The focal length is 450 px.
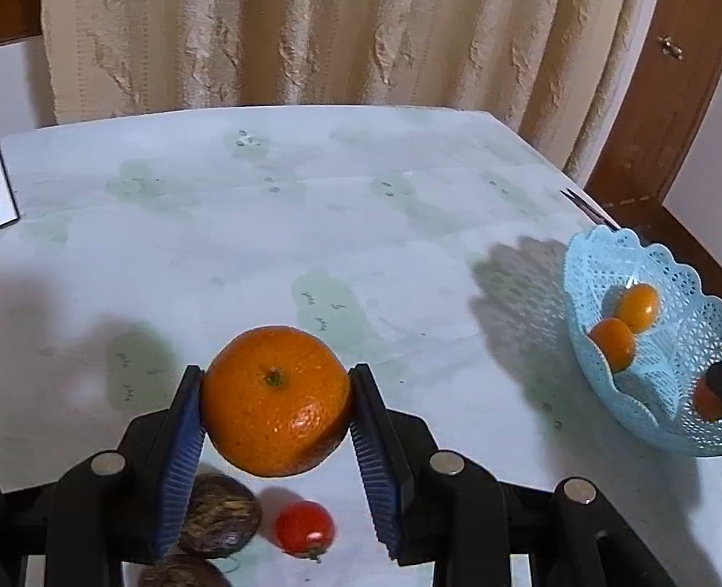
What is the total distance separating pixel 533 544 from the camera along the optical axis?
0.07 metres

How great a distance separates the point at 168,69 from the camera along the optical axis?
514 mm

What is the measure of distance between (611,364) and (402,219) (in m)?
0.20

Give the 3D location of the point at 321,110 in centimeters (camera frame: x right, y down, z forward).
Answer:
(-3.7, -19.4, 45.5)

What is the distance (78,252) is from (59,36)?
1.200 feet

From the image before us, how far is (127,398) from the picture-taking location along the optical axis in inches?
8.39

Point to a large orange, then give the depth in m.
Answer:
(277,400), 0.099 m

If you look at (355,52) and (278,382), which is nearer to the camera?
(278,382)

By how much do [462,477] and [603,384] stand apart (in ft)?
0.68

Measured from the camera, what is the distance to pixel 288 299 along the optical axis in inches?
11.36

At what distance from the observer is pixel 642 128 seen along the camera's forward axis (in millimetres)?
1464

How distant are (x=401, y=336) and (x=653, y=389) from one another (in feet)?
0.71

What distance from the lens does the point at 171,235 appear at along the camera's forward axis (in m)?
0.30

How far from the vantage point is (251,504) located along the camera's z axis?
179mm

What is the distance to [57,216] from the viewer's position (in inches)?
11.34

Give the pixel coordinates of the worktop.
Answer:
[209,218]

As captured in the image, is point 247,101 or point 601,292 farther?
point 247,101

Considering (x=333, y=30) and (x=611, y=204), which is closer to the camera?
(x=333, y=30)

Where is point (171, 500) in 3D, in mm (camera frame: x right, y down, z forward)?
(-33, 39, 73)
